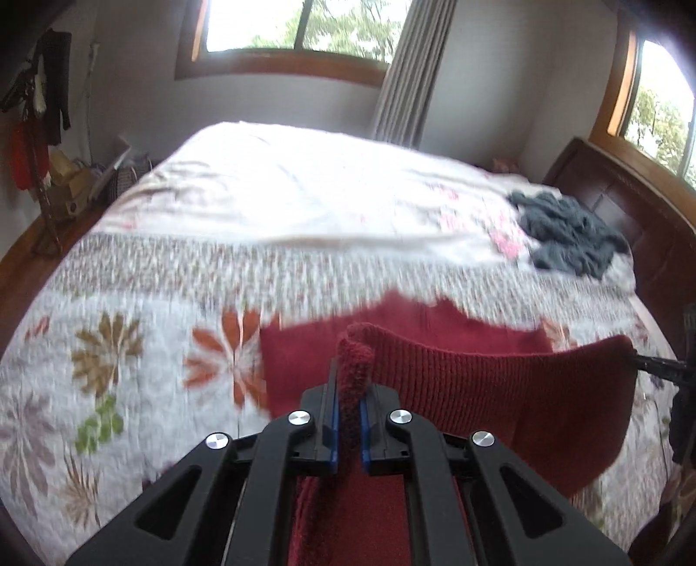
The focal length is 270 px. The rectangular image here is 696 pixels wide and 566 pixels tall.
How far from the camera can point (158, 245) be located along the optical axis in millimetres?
409

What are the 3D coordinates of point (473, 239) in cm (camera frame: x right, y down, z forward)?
(34.7, -15.7, 67.2)

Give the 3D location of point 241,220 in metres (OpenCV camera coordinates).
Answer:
(-0.233, -0.165, 0.536)

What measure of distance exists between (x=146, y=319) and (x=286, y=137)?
95.0 cm

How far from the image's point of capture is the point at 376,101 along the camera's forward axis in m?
1.398

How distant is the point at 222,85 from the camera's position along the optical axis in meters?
1.202

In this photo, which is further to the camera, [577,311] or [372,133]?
[372,133]

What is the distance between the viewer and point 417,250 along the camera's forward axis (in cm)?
58.5

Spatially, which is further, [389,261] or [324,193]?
[324,193]

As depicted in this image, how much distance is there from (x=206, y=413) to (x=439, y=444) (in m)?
0.266

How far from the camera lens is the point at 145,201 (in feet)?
1.706

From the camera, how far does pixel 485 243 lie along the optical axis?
67.4 cm

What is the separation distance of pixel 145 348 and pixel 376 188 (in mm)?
748

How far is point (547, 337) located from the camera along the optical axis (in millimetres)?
427

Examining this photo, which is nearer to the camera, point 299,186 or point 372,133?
point 299,186

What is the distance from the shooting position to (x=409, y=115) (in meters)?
1.377

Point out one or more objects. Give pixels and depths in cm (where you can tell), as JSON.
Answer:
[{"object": "crumpled grey garment", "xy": [570, 235], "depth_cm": 75.6}, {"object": "quilted bed cover", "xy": [143, 348], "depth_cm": 26.0}, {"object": "wooden headboard", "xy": [630, 205]}, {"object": "dark red knit sweater", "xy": [501, 387]}]

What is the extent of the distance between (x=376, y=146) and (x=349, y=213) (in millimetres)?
698
